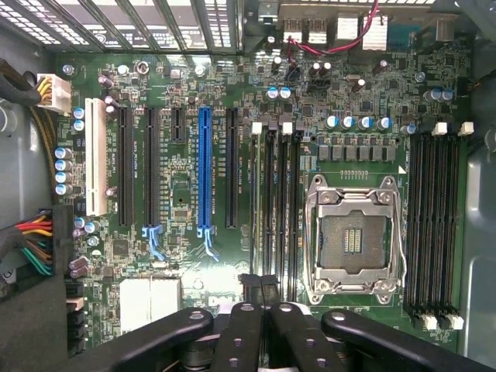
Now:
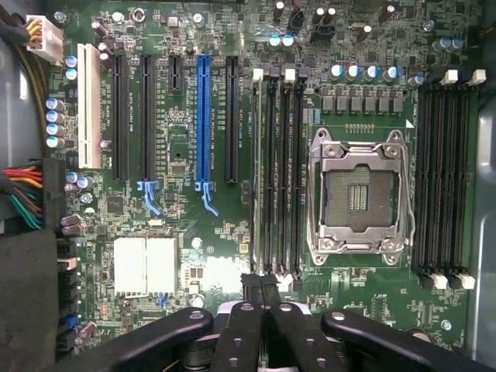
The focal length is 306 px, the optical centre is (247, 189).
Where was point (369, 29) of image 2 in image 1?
[363, 82]
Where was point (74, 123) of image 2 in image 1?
[81, 170]
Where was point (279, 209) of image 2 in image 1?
[277, 252]
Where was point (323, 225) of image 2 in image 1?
[319, 267]
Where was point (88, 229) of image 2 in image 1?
[95, 271]
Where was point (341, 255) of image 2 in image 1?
[336, 295]
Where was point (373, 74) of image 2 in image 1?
[366, 125]
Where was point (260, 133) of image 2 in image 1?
[258, 180]
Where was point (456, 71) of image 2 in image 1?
[445, 124]
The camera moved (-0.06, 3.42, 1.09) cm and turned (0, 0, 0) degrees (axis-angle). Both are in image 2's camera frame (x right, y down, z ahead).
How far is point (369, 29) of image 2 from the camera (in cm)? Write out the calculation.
Same point in image 1: (363, 82)
Lens distortion: small
Without the rotation = (363, 82) rotated by (0, 0, 0) degrees = (363, 82)
Parallax in y = 82 - 29 = 53 px
Pixels from centre = 82 - 189 = -107 px
Depth = (focal length * move down - pixels from centre * move ahead) / parallax = (306 * 3.42 - (-107) * 1.09) / 53 = (1046.52 - (-116.63)) / 53 = 1163.15 / 53 = 21.9 cm
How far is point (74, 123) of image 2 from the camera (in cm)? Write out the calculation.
Same point in image 1: (81, 170)
Lens distortion: small
Without the rotation = (81, 170) rotated by (0, 0, 0) degrees = (81, 170)
Parallax in y = 170 - 123 = 47 px
Pixels from centre = 170 - 189 = -19 px
Depth = (focal length * move down - pixels from centre * move ahead) / parallax = (306 * 3.42 - (-19) * 1.09) / 47 = (1046.52 - (-20.71)) / 47 = 1067.23 / 47 = 22.7 cm
